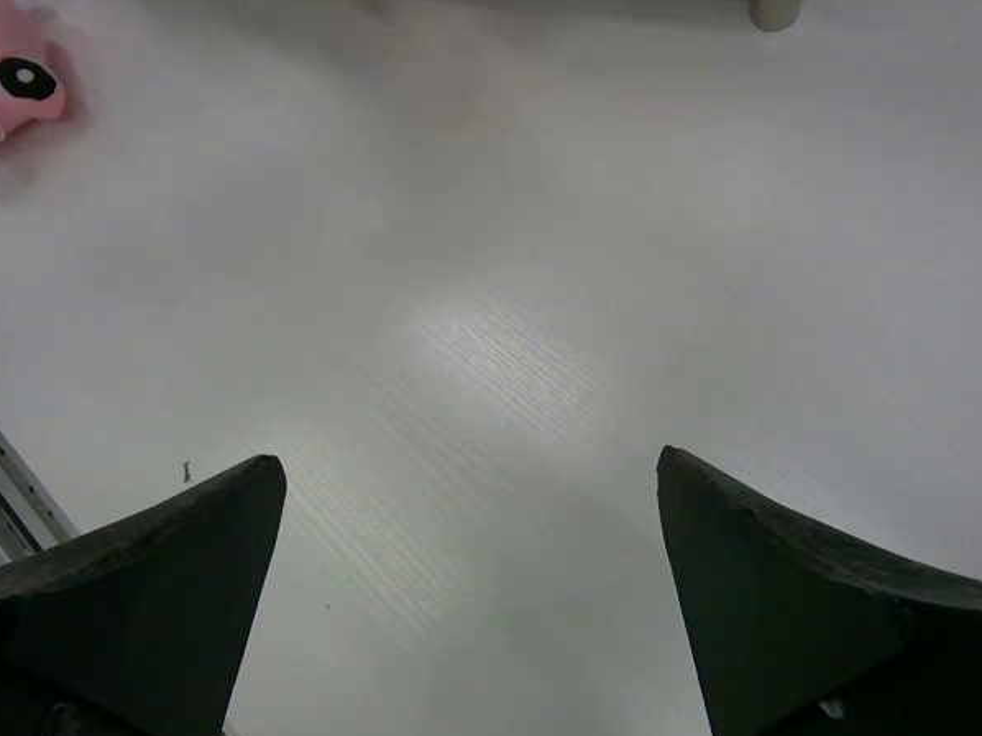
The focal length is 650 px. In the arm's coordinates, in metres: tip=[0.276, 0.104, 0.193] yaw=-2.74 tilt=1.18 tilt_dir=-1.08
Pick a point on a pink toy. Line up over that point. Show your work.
Pink toy: at (12, 89)
Spot straight below the gripper: (564, 524)
Gap right in the picture ~ -0.334 m
Gap up in the picture ~ 0.279 m
Picture right, in the arm's axes = (cos(yaw), sin(yaw)) = (cos(-2.74), sin(-2.74)) = (-0.920, -0.391)
Picture up, in the arm's axes = (-sin(yaw), cos(yaw)) = (0.391, -0.920)
Move = gap right * picture right + gap up * picture up = -0.334 * (-0.920, -0.391) + 0.279 * (0.391, -0.920) = (0.416, -0.126) m
Target = tip + move = (0.276, 0.104) + (0.416, -0.126) = (0.692, -0.022) m
Distance to move = sqrt(0.416**2 + (-0.126)**2) = 0.435 m
Lined up already (within 0.02 m)? 0.435 >= 0.02, so no
